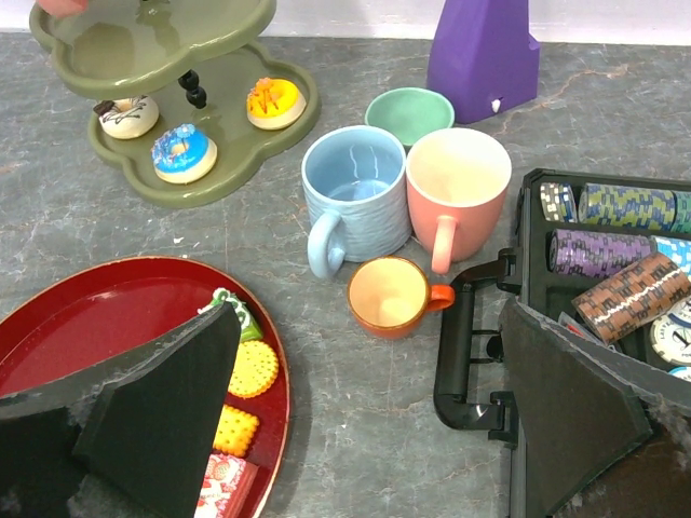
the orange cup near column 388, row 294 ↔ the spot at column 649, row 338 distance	19.1cm
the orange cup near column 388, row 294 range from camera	36.8cm
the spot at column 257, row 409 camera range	38.1cm
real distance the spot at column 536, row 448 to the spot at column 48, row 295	46.5cm
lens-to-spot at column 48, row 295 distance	44.8cm
